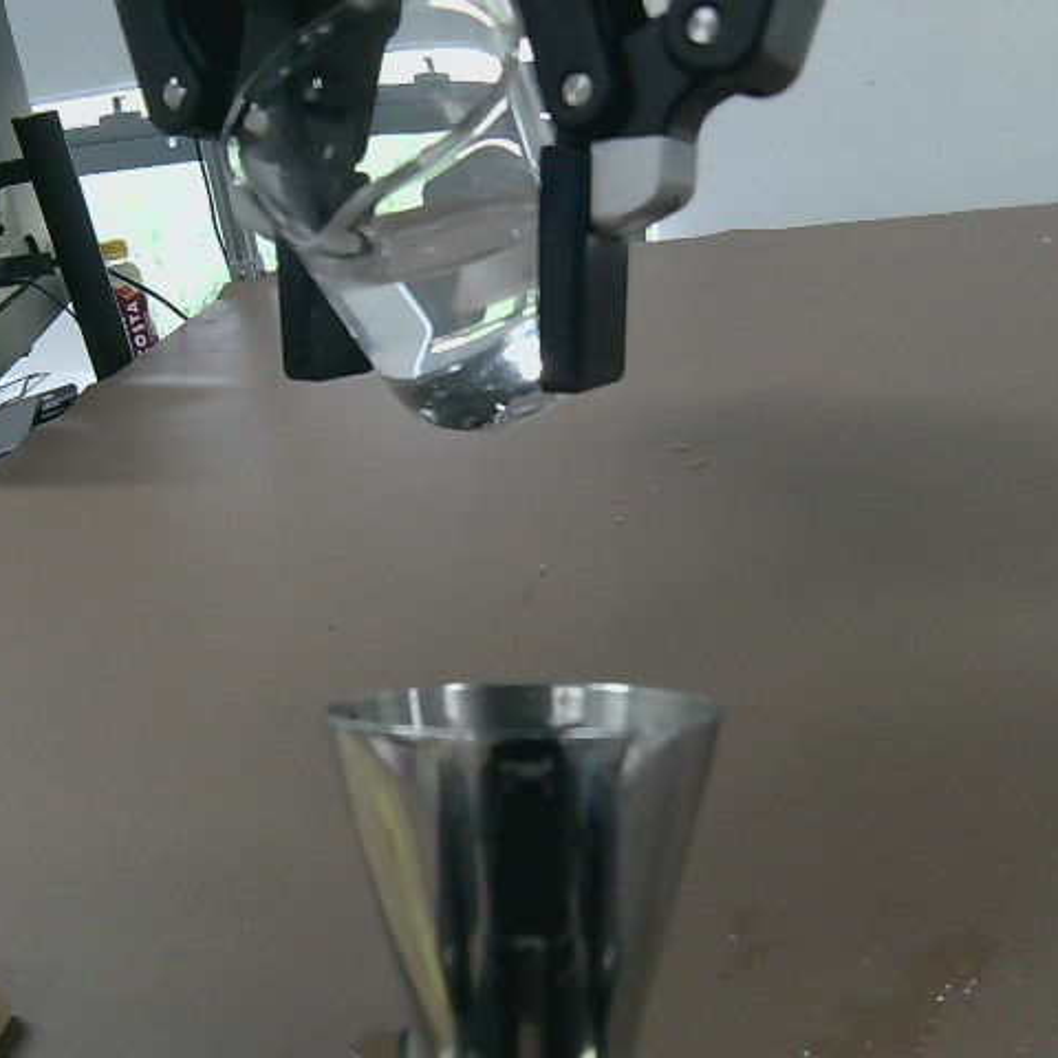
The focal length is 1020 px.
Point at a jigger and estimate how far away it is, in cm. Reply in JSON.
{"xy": [525, 814], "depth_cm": 10.2}
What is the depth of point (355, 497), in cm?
65.1
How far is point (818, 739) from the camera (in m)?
0.391
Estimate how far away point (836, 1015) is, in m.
0.289
